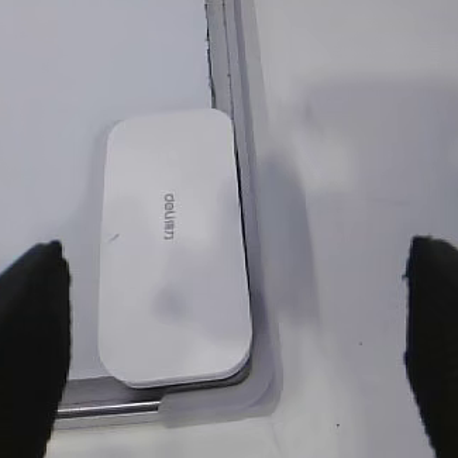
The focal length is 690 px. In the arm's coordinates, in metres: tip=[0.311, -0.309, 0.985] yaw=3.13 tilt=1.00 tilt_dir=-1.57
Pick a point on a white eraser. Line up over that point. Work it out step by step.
White eraser: pixel (172, 243)
Where the gripper would land: (231, 455)
Error right in the image ≈ -0.025 m
Error up in the image ≈ 0.077 m
Image right, in the arm's axes = (cos(yaw), sin(yaw)) = (cos(3.13), sin(3.13)) = (-1.000, 0.012)
Image up, in the arm's axes = (-sin(yaw), cos(yaw)) = (-0.012, -1.000)
Move = error right × image right + error up × image up = -0.025 × (-1.000, 0.012) + 0.077 × (-0.012, -1.000) = (0.024, -0.077) m
Target = tip + move = (0.311, -0.309) + (0.024, -0.077) = (0.335, -0.386) m
Distance to move = √(0.024² + (-0.077)²) = 0.081 m
Lined up before moving (within 0.02 m)? 0.081 ≥ 0.02, so no
